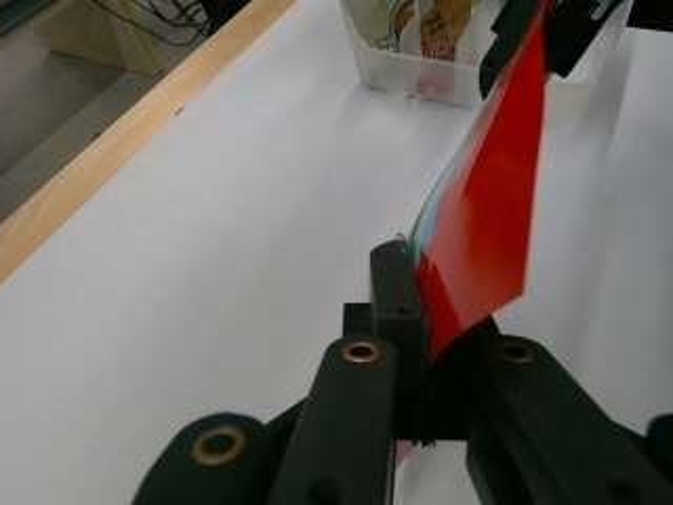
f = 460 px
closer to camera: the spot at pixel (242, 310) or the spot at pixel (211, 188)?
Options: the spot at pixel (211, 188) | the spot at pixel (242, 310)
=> the spot at pixel (242, 310)
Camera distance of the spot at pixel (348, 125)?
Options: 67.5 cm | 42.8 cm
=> 42.8 cm
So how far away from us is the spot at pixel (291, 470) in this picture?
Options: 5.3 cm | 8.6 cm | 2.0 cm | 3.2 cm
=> 5.3 cm
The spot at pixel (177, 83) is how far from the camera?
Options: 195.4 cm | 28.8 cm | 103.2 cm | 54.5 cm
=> 54.5 cm
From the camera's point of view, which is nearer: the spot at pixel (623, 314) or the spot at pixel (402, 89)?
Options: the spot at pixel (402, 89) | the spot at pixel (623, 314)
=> the spot at pixel (623, 314)
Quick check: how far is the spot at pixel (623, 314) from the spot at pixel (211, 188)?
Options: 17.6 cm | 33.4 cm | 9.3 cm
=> 33.4 cm
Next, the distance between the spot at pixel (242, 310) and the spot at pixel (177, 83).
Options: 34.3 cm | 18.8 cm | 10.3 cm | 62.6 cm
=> 34.3 cm
